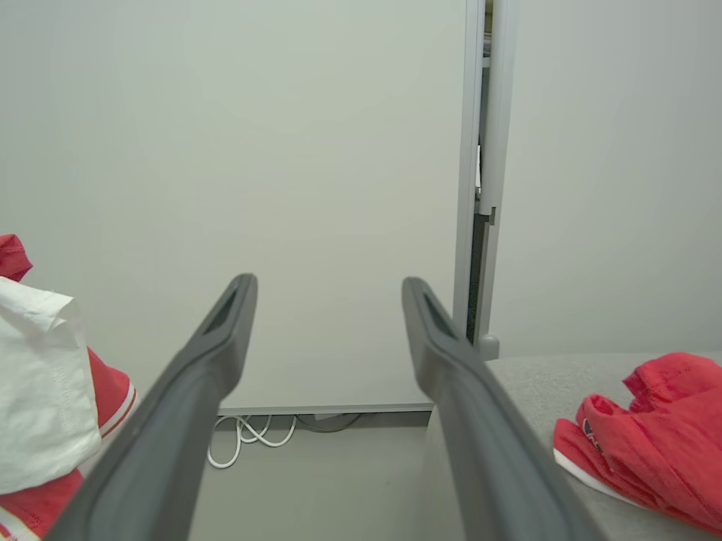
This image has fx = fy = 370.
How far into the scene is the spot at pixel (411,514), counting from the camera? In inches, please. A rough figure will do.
26 inches.

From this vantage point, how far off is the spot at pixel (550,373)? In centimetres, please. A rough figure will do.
46 centimetres.

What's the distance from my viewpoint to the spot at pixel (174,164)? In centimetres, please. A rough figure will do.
64 centimetres.

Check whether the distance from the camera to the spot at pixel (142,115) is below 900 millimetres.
Yes.

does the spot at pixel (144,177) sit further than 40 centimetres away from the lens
Yes.

